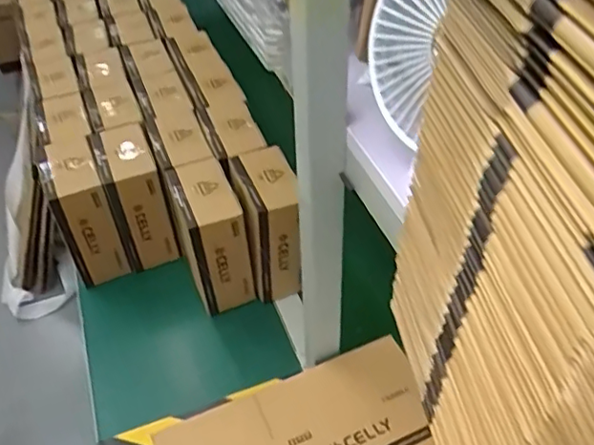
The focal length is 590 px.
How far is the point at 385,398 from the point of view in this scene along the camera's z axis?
74.5 centimetres

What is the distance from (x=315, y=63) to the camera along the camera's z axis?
0.50 meters

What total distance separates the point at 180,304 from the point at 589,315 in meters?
1.07

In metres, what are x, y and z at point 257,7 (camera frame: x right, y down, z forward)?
(-0.042, -0.231, 0.632)

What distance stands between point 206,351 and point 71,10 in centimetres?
93.5

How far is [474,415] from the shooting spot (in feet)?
0.88

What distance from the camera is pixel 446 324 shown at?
28.8 cm

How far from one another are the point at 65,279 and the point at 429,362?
206.9 cm

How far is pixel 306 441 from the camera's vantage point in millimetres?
711

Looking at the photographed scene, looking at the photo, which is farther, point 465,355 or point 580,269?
point 465,355

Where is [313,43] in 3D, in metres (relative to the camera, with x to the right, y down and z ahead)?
(0.014, -0.145, 0.480)

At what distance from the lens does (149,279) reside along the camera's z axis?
1.11 metres

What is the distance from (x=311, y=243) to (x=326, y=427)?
23.5 cm

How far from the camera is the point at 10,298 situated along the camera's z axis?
214.7 cm

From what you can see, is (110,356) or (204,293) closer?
(204,293)

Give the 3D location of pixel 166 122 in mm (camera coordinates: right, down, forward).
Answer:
(-221, -169, 1003)

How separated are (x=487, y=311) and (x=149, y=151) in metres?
0.86

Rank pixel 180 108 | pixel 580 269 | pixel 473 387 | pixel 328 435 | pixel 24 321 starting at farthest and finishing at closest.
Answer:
1. pixel 24 321
2. pixel 180 108
3. pixel 328 435
4. pixel 473 387
5. pixel 580 269

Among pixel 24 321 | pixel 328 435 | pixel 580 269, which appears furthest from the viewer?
pixel 24 321

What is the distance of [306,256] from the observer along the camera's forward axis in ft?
2.26

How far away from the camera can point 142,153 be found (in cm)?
101.1

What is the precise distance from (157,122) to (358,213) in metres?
0.51

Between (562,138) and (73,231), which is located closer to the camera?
(562,138)
